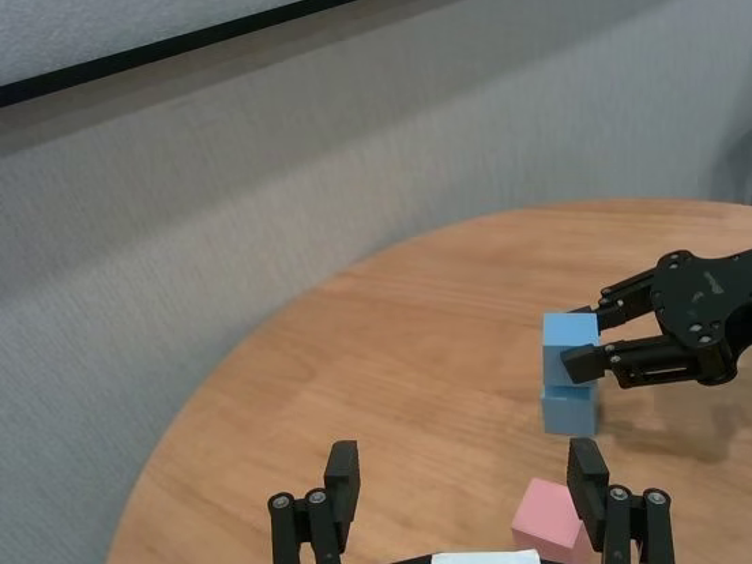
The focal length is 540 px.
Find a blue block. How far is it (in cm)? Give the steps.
Location: (567, 405)
Endpoints: (541, 409), (596, 409)
Apparent span = 596 - 541 = 55 px
Real span: about 3.1 cm
Distance from the camera = focal length * real span / apparent span = 540 * 3.1 / 55 = 30.4 cm
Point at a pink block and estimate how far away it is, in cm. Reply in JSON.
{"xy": [546, 523], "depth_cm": 24.4}
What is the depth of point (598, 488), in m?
0.15
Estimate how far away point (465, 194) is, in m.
0.66
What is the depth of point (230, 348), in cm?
51.2
